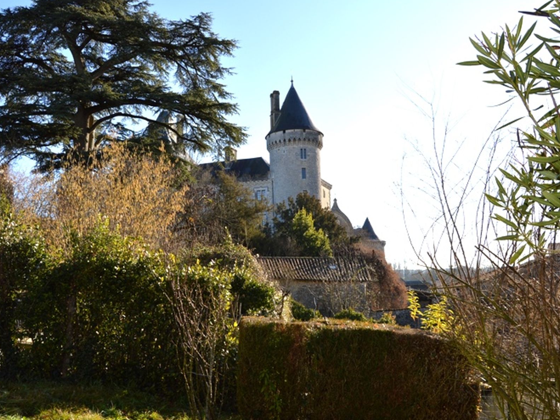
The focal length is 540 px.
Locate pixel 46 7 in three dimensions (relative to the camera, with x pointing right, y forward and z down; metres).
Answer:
(-7.13, 16.29, -6.17)

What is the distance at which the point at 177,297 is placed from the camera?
21.0 ft

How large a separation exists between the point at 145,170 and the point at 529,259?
480 inches

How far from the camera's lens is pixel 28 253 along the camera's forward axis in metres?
7.69

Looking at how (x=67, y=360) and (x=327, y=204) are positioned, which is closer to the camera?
(x=67, y=360)

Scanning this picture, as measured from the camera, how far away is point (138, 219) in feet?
43.4

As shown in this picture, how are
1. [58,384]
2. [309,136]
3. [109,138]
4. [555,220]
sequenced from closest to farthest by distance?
[555,220] → [58,384] → [109,138] → [309,136]

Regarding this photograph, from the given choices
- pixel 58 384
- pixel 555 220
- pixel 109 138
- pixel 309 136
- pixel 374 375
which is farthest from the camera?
pixel 309 136

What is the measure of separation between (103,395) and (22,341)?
1712 millimetres

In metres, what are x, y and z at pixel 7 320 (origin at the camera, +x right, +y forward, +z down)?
(-3.86, 7.55, 1.56)

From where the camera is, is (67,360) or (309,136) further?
(309,136)

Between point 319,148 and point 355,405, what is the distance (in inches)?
1914

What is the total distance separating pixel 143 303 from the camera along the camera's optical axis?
7.59 meters

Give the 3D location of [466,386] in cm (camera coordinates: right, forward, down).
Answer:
(197, 577, 187)

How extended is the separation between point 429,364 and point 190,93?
12670 mm

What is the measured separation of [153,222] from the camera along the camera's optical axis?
1349 centimetres

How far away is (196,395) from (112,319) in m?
2.13

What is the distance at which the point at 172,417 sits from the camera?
664 centimetres

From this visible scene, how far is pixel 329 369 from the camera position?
19.0ft

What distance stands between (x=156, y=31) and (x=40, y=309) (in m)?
11.7

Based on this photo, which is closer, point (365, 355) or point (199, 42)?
point (365, 355)

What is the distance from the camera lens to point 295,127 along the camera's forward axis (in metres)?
52.3

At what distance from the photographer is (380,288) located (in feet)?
100
